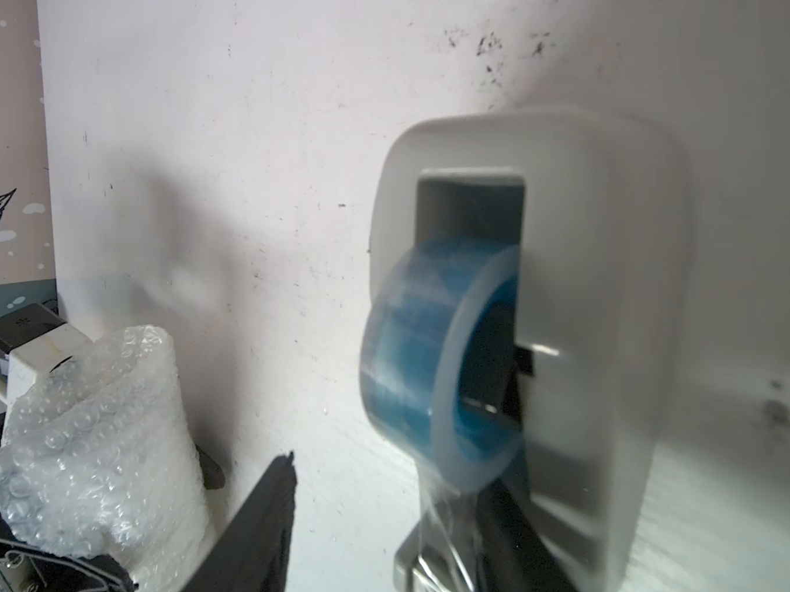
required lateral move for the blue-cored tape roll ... right
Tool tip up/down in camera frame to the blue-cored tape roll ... up
